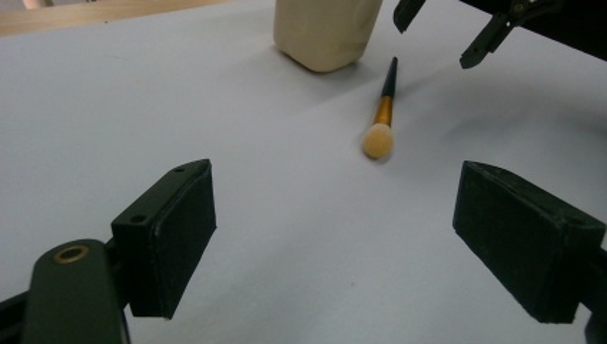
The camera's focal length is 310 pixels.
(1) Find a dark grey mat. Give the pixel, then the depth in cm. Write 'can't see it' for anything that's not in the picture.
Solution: can't see it
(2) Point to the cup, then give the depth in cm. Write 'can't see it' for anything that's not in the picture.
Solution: (325, 33), 28.0 centimeters
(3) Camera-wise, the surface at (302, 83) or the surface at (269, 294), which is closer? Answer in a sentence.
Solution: Of the surface at (302, 83) and the surface at (269, 294), the camera is closer to the surface at (269, 294).
